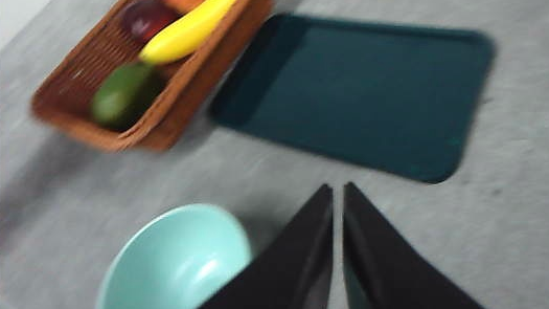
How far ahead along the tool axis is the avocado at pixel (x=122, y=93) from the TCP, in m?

0.341 m

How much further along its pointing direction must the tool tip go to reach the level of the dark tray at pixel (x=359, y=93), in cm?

31.4 cm

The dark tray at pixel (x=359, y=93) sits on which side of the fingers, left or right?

right

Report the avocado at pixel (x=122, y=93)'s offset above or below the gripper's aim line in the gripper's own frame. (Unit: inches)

4.3 in down

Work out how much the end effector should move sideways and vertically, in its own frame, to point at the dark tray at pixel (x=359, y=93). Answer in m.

0.022 m to the right, 0.099 m down

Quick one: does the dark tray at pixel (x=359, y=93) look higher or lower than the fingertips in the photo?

higher

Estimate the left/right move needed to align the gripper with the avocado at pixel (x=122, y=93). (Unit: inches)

8.5 in to the left

